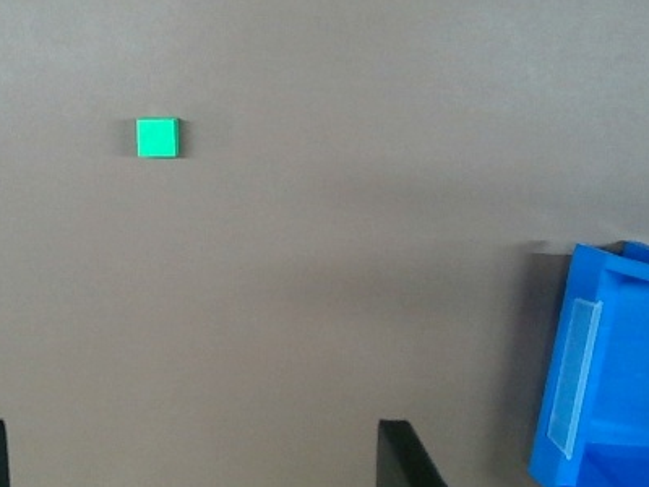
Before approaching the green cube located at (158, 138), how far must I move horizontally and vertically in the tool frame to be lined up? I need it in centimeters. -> You'd move 5.9 cm left and 10.4 cm up.
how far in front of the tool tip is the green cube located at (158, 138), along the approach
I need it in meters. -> About 0.420 m, forward only.
